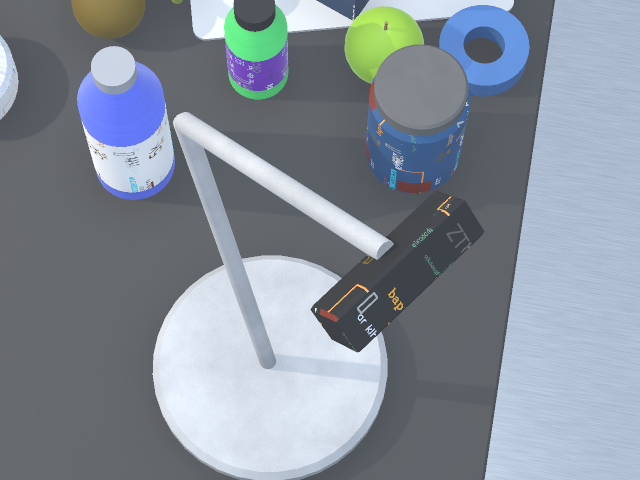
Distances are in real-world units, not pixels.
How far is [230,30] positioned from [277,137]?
4.01 inches

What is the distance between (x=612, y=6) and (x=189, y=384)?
3.493 ft

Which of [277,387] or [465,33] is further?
[465,33]

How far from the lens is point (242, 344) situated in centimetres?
128.7

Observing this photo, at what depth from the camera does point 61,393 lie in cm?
129.1

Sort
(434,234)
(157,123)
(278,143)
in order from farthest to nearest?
(278,143)
(157,123)
(434,234)

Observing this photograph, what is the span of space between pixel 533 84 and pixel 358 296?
22.01 inches

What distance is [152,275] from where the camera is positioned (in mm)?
1324

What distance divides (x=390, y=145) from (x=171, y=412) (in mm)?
246

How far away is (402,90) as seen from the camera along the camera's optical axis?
4.098 feet

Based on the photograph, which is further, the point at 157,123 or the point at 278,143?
the point at 278,143

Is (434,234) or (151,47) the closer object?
(434,234)

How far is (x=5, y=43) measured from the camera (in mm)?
1356

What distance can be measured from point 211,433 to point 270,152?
229 mm

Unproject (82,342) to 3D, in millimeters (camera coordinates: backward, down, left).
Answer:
(-1305, 75, 174)

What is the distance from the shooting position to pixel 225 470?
125.8 cm

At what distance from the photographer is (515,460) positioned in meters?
1.96

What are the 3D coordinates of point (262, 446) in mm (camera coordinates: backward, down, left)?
(-1260, 146, 41)

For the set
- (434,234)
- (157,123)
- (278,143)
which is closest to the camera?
(434,234)

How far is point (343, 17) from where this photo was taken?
1399 mm

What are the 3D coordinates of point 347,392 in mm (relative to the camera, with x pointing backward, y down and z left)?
(-1274, 109, -20)

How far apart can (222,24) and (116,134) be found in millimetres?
196

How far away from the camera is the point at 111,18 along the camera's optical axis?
4.430 ft
